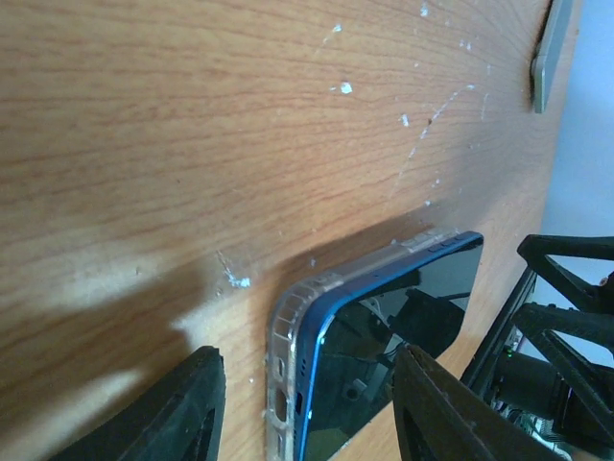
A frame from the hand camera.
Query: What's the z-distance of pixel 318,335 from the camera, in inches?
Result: 4.3in
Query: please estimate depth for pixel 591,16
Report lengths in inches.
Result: 21.4in
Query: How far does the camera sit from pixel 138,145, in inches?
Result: 2.9in
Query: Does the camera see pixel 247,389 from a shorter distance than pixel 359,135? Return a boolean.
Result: true
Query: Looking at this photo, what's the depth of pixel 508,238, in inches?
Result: 16.4in
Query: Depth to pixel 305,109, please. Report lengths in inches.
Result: 4.4in
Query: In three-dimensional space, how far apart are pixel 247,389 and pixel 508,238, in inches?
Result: 15.4in
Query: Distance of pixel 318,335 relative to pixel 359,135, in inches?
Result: 2.9in
